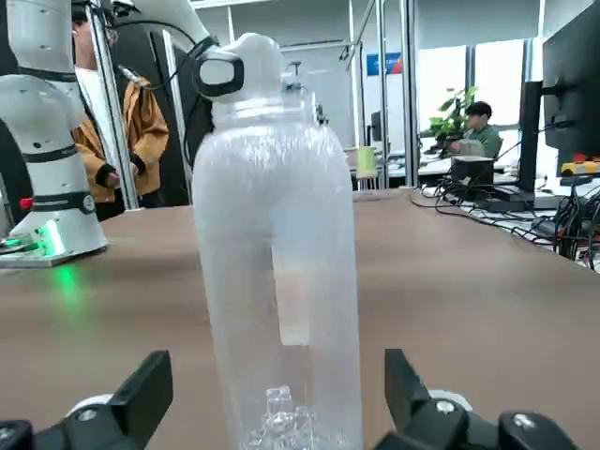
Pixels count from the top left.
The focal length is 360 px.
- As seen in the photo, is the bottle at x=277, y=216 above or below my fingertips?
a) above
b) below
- a
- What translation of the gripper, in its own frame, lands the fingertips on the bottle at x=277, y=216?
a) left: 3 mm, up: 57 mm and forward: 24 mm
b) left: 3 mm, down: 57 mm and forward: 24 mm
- a
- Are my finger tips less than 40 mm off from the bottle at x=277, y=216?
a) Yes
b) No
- b
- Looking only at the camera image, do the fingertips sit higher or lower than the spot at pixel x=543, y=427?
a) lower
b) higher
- b
